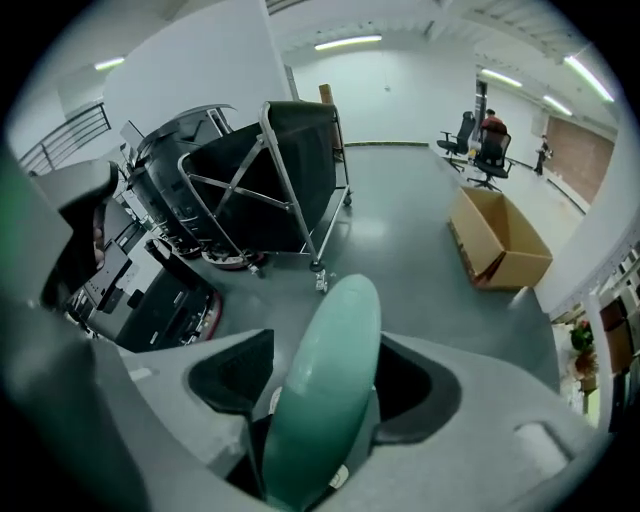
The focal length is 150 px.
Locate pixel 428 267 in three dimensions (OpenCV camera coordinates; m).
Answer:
(0.620, 0.056, 0.765)

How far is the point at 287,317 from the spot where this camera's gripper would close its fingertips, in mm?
730

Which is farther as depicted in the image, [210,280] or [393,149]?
[393,149]

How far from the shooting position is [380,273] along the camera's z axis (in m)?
0.815

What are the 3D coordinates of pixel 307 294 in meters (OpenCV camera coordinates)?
(-0.074, 0.205, 0.831)

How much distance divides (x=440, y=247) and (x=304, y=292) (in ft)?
2.982

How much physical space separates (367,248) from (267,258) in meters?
0.706

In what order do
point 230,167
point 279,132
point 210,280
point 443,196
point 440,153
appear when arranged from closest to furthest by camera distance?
1. point 279,132
2. point 230,167
3. point 210,280
4. point 443,196
5. point 440,153

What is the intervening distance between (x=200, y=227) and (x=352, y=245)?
39.72 inches

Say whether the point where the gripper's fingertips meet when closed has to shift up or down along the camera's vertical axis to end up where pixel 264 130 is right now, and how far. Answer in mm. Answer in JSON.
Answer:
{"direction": "up", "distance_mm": 377}

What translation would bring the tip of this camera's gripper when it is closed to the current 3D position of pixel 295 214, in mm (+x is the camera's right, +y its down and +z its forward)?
(-80, -203, 403)

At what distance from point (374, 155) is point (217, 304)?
9.889 ft

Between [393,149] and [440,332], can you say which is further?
[393,149]

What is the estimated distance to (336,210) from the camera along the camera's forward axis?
36.83 inches

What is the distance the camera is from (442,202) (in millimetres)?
1133

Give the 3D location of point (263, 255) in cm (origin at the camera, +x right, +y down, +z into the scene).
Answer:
(-41.2, -1.7, 105.0)

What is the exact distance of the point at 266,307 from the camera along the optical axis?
0.825 metres

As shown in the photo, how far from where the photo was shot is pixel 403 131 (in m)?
2.454

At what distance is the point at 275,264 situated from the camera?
3.365 ft

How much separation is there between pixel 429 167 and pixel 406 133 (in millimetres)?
1598

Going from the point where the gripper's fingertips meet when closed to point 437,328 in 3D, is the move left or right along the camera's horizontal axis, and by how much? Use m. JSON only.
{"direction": "right", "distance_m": 0.545}

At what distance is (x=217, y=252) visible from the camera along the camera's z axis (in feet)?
3.386

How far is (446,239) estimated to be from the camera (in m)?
0.861

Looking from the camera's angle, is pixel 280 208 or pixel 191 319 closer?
pixel 280 208

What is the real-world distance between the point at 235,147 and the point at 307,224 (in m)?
0.410

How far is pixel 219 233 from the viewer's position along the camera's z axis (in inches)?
32.96

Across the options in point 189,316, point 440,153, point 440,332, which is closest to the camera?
point 440,332
